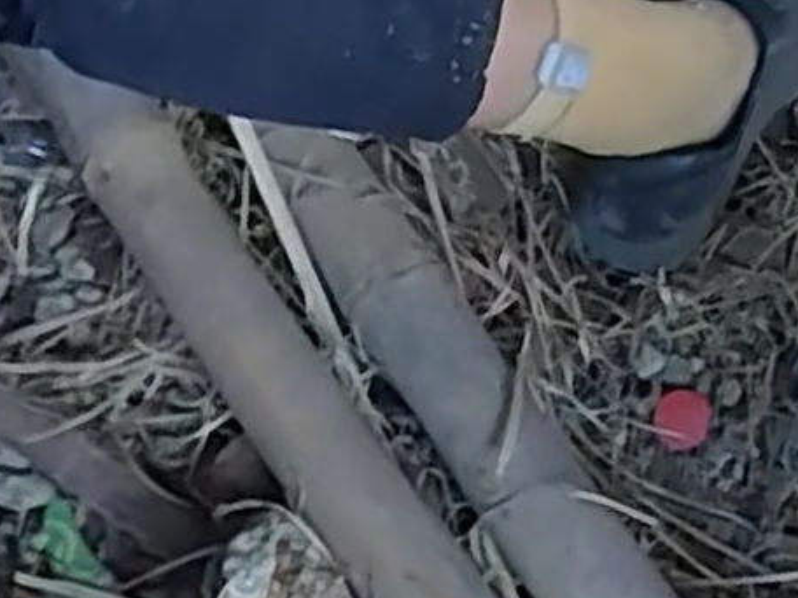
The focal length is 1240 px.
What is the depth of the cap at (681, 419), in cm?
65.4
